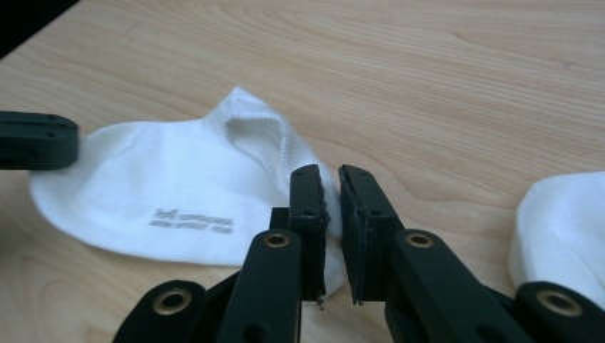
The sock at (163, 177) appears at a camera distance of 166 mm.
The distance of pixel (32, 322) from the sock at (163, 177) is about 90 mm.
Relative to the camera, pixel (428, 136) sits at a depth of 147 mm.
From where the picture was taken, pixel (114, 207) is about 155 mm away.
From the lens, pixel (525, 82) is about 150 mm away.
The estimated depth of pixel (32, 322) from the camera is 148 mm.
